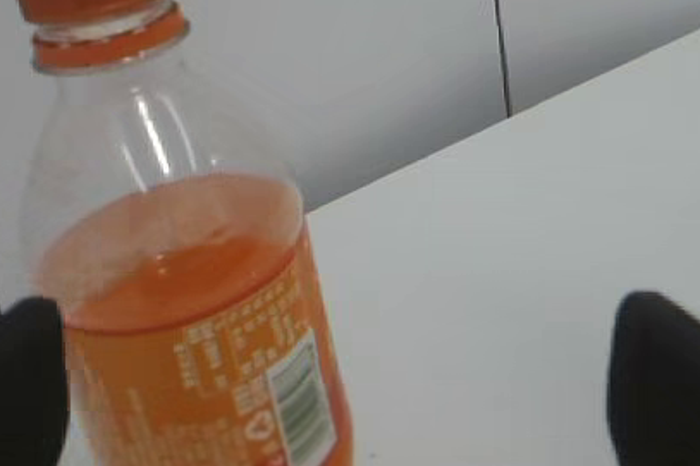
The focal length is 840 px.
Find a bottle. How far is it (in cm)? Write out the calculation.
Location: (164, 229)
Opposite edges: (36, 283), (304, 222)
Size in pixels = sqrt((304 - 36)^2 + (283 - 222)^2) = 275 px
True size: about 5.7 cm
Depth = focal length * true size / size in pixels = 840 * 5.7 / 275 = 17.4 cm
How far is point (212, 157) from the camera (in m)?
0.174
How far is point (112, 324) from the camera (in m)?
0.165
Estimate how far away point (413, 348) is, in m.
0.373
